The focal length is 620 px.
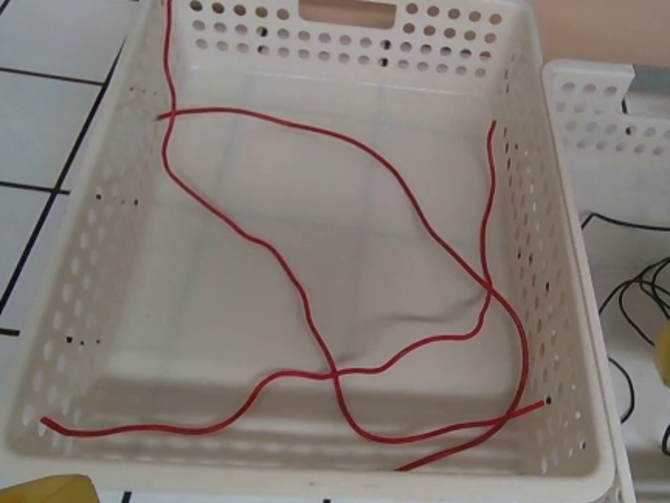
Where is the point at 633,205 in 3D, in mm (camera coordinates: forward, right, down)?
(425, 215, -33)

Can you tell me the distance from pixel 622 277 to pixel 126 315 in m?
0.313

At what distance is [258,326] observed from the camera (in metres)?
0.363

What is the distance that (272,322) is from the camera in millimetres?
365

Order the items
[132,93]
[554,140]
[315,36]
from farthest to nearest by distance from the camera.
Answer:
[315,36], [132,93], [554,140]

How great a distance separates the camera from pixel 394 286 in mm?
382

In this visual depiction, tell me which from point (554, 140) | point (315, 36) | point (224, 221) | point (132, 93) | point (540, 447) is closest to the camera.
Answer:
point (540, 447)

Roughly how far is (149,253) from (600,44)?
389 mm

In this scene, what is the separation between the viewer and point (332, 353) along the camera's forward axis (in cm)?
35.5

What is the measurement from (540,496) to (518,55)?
301mm

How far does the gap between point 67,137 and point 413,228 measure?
244mm

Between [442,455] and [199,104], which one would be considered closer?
[442,455]

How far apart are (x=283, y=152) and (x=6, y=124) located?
187 millimetres

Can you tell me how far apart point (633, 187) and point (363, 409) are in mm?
263

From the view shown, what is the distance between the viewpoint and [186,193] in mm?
414

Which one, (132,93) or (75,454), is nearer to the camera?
(75,454)

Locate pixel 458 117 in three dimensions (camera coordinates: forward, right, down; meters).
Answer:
(0.465, 0.094, -0.102)

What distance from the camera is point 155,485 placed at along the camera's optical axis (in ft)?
0.783

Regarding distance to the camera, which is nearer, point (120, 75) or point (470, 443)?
point (470, 443)

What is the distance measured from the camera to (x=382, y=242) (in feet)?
1.313

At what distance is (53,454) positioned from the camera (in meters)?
0.278

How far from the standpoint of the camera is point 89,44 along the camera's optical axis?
1.613 ft

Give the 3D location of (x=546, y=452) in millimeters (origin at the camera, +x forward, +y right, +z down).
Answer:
(301, 109, 103)
